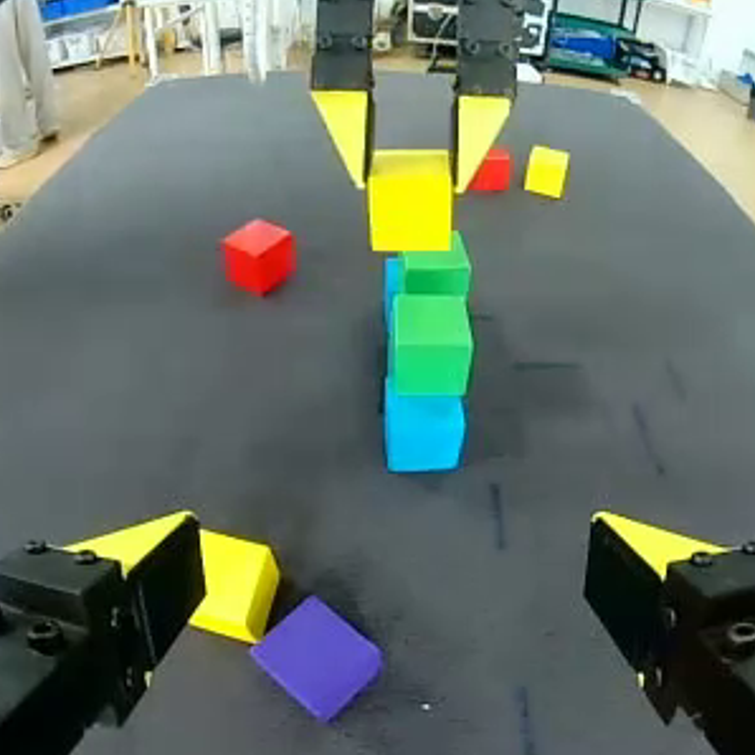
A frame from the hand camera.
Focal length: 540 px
[request] Would the camera flash's light be weaker by the time it reached the small yellow cube located at (241, 573) than at the red cube located at (259, 252)?
[reply] no
[request] Calling sorted(objects, key=lambda o: o.y) on pixel coordinates with y pointing down, which is first, the red cube located at (259, 252) or the purple cube located at (323, 662)?
[reply] the red cube
[request] With only the camera's flash as light, would the small yellow cube located at (241, 573) receive less flash light than the red cube located at (259, 252)?
[reply] no
[request] A scan reads the image's pixels row by row starting from the bottom. Which does it reach first, the small yellow cube located at (241, 573) or the red cube located at (259, 252)?
[reply] the small yellow cube
